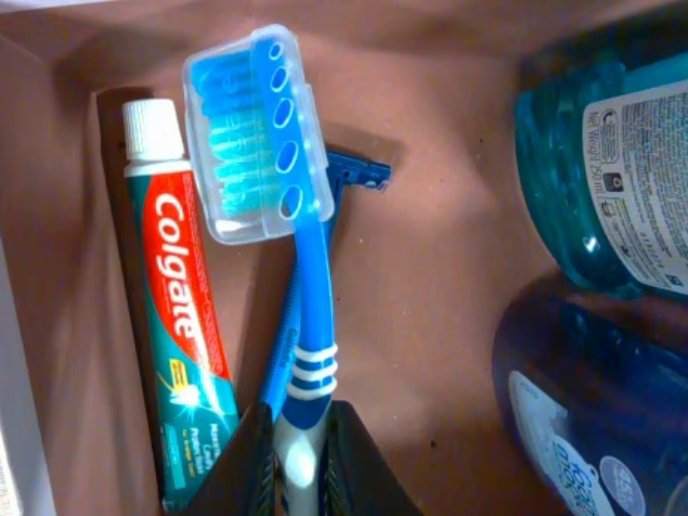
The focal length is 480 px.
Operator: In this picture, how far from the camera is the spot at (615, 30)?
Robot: 14.7 centimetres
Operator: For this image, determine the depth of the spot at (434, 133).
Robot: 18.2 centimetres
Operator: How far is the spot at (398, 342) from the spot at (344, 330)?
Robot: 2.3 centimetres
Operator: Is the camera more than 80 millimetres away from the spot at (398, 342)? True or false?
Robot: true
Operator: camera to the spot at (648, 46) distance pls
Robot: 13.3 centimetres
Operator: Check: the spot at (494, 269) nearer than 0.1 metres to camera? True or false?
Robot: false
